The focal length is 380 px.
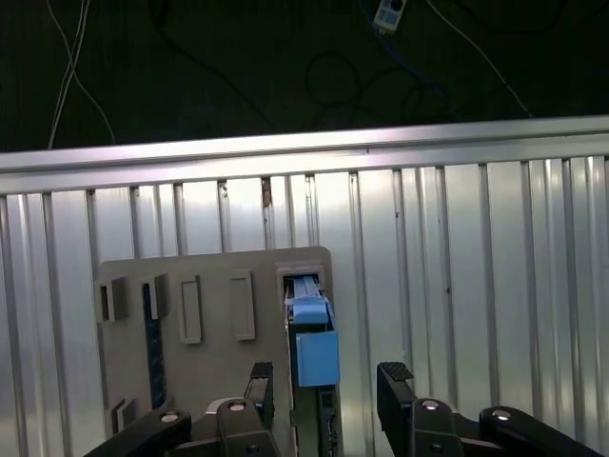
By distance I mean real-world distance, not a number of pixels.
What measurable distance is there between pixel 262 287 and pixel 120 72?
1125mm

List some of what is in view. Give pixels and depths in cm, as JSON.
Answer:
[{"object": "fixture", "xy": [191, 325], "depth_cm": 32.8}]

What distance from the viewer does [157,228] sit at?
344mm

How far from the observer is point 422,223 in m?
0.35

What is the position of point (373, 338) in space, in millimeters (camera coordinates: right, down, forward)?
(66, 97, 348)

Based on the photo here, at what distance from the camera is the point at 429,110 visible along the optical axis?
1181 millimetres

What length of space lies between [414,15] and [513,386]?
1164 mm

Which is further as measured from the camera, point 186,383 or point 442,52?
point 442,52

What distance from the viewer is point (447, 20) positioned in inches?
45.97

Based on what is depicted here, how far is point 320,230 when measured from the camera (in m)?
0.34

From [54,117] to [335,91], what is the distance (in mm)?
877

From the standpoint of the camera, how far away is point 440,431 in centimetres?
9.7

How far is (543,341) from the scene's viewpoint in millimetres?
348

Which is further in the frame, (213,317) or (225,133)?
(225,133)

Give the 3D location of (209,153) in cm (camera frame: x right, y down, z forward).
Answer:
(-8.4, -7.1, 34.2)

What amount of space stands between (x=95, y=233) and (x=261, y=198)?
0.16 m

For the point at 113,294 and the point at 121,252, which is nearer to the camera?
the point at 113,294

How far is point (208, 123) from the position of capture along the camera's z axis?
1174 mm
